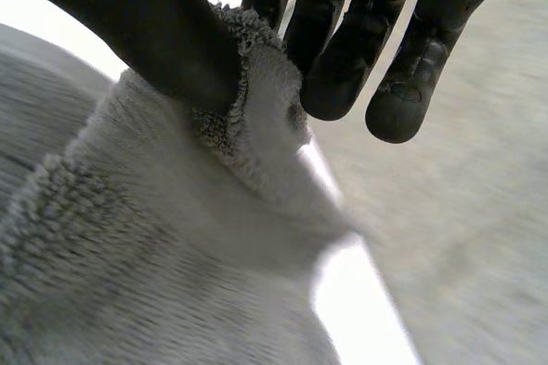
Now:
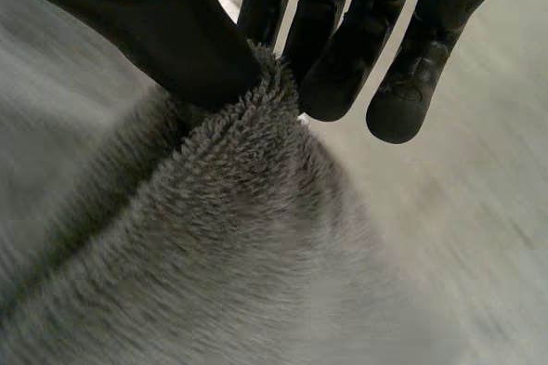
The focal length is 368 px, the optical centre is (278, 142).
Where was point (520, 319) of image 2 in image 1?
out of view
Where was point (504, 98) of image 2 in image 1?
[546, 162]
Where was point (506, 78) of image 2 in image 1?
out of view
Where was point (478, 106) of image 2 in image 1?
[515, 167]
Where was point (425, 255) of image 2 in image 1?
[446, 330]
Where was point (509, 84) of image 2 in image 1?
out of view
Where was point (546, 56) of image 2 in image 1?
out of view
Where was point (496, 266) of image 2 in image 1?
[531, 356]
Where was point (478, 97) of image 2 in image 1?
[516, 156]
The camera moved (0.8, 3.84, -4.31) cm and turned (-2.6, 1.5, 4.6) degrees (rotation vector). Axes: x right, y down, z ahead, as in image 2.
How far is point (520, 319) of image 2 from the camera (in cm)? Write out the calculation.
Same point in image 1: out of view, so can't triangulate
Estimated depth ≈ 43.9 cm
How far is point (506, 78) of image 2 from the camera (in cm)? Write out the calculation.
Same point in image 1: out of view, so can't triangulate
Estimated depth ≈ 51.2 cm
